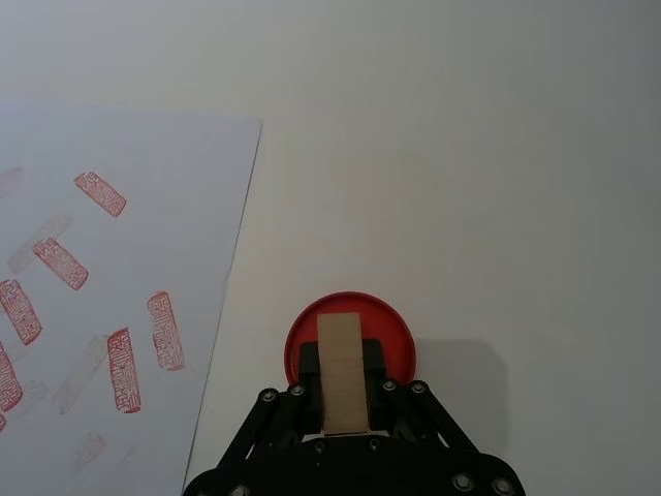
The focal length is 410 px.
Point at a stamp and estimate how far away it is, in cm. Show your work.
Location: (341, 370)
Edges: (320, 375), (364, 372)
Apparent size = √((364 - 320)² + (375 - 372)²) = 44 px
True size ≈ 1.7 cm
Depth = focal length · true size / apparent size = 410 · 1.7 / 44 = 15.8 cm
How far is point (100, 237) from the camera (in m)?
0.233
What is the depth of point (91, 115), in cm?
26.3
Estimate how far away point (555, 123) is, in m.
0.250
